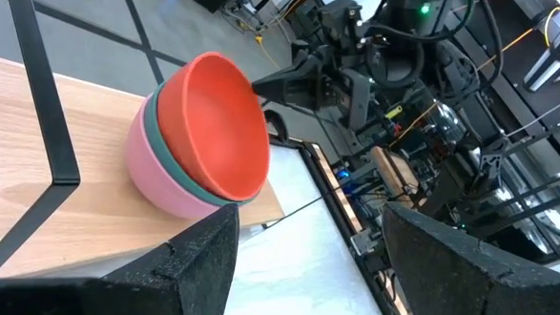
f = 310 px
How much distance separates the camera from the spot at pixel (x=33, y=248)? around 22cm
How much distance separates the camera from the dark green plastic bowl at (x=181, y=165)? around 22cm
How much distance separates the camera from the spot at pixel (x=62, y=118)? around 13cm
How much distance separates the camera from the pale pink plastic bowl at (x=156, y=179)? around 23cm
